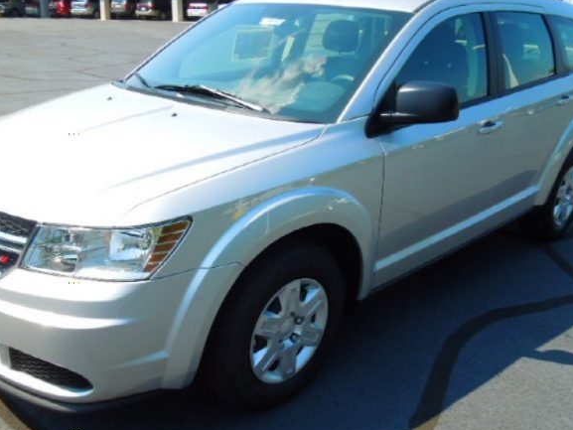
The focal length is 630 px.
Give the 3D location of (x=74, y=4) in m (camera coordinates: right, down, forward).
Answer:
(-15.34, -15.26, 45.58)

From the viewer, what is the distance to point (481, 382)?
3.22m

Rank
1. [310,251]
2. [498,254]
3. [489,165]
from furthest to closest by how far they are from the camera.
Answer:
[498,254] → [489,165] → [310,251]

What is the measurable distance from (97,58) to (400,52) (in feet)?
49.6

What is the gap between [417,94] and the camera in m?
2.94

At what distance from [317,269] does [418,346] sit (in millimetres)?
1018

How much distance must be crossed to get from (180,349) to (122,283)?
0.36m

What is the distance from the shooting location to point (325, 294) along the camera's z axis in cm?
299

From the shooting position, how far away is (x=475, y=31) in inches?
152

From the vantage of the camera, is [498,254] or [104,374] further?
[498,254]

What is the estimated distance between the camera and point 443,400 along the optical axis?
3.06 m

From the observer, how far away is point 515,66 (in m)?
4.23

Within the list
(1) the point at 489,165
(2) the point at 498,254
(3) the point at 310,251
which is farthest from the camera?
(2) the point at 498,254

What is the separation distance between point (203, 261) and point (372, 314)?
1817mm

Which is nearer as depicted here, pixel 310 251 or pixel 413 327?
pixel 310 251

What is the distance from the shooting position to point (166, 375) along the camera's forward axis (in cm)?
240

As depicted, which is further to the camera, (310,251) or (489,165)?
(489,165)

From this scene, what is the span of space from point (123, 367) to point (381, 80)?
6.07ft

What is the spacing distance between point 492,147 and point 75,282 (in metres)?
2.72

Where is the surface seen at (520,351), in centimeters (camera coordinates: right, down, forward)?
(130, 76, 352)

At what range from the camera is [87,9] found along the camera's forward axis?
45.1 m

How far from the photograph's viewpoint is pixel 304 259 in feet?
9.08

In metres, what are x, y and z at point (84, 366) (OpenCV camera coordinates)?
(-0.72, 0.55, 2.22)
